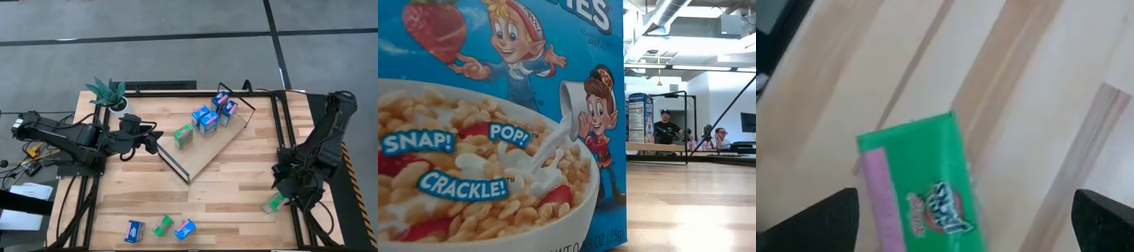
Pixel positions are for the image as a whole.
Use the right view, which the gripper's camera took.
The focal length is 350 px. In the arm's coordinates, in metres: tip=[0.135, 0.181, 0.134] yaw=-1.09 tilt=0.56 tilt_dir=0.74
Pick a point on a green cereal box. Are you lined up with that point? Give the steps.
Green cereal box: at (924, 212)
Going straight down, the gripper lands at: (971, 204)
Offset right in the image ~ -0.017 m
Offset up in the image ~ -0.004 m
Image right, in the arm's axes = (cos(yaw), sin(yaw)) = (cos(-1.09), sin(-1.09)) = (0.462, -0.887)
Image up, in the arm's axes = (-sin(yaw), cos(yaw)) = (0.887, 0.462)
Move = offset right * image right + offset up * image up = -0.017 * (0.462, -0.887) + (-0.004) * (0.887, 0.462) = (-0.011, 0.013) m
New position = tip + move = (0.135, 0.181) + (-0.011, 0.013) = (0.124, 0.194) m
Distance to move = sqrt((-0.011)**2 + 0.013**2) = 0.017 m
Lined up (within 0.02 m)? 0.017 < 0.02, so yes
